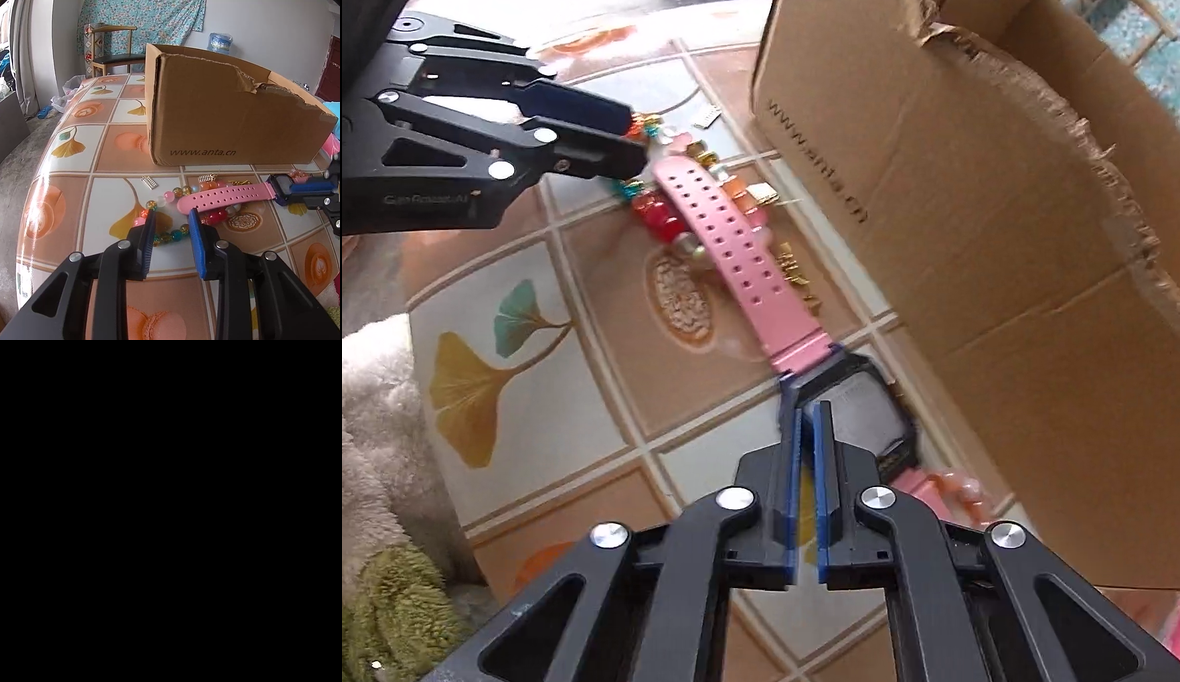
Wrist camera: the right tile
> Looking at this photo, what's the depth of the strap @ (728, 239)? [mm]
Around 191 millimetres.
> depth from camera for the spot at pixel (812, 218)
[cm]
Around 21.5 centimetres.
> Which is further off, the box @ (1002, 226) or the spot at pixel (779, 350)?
The spot at pixel (779, 350).
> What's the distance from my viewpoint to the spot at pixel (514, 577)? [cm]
Around 13.6 centimetres.
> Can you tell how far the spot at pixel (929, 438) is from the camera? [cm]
Around 18.8 centimetres.
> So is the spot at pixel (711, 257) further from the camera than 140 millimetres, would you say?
Yes.
